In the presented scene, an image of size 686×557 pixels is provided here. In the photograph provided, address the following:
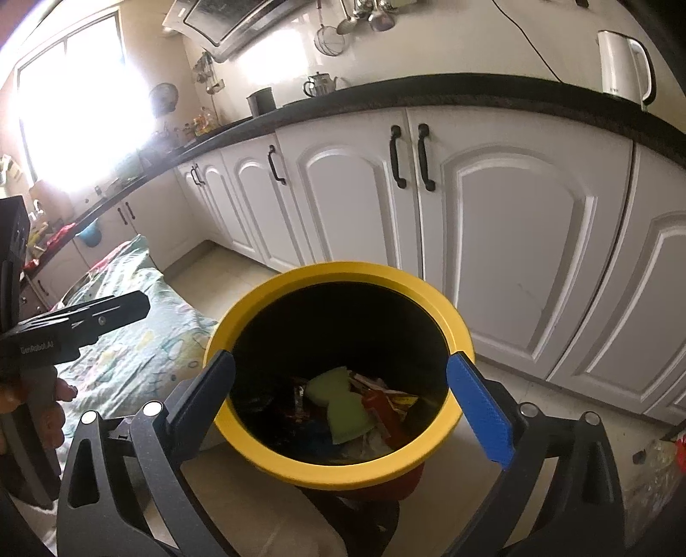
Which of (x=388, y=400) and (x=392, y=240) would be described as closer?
(x=388, y=400)

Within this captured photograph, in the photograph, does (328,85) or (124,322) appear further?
(328,85)

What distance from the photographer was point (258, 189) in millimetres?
846

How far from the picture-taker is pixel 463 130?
0.335 meters

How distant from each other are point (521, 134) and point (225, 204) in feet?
3.898

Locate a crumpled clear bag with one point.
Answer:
(660, 467)

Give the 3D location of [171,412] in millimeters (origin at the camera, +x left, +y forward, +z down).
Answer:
(55, 64, 42)

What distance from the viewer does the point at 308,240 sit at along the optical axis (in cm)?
84.5

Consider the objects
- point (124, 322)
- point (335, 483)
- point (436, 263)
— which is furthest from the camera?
point (436, 263)

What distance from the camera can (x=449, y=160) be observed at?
387 millimetres

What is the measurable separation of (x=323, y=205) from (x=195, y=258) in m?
1.379

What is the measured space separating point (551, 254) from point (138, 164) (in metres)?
2.419

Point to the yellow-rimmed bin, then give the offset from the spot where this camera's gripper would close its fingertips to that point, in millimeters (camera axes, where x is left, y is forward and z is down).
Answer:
(464,339), offset (-121, 106, 20)

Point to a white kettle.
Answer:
[622, 64]

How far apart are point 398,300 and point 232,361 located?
25.1cm

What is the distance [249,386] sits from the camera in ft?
0.954

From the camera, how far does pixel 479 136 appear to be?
0.324 meters

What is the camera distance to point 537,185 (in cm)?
30.4

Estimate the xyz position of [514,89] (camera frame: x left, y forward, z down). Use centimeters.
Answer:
(-23.6, 22.5, -26.2)

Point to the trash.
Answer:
[347, 407]

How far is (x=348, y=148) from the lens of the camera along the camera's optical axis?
1.674ft
